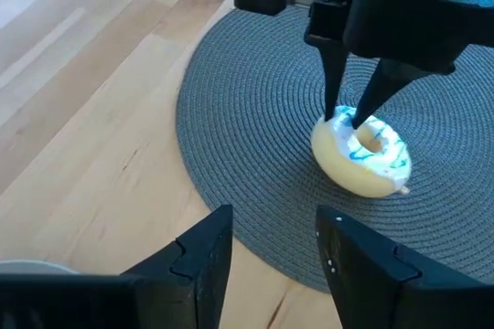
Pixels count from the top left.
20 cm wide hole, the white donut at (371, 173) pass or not Yep
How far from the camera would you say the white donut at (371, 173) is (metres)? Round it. 0.23 m
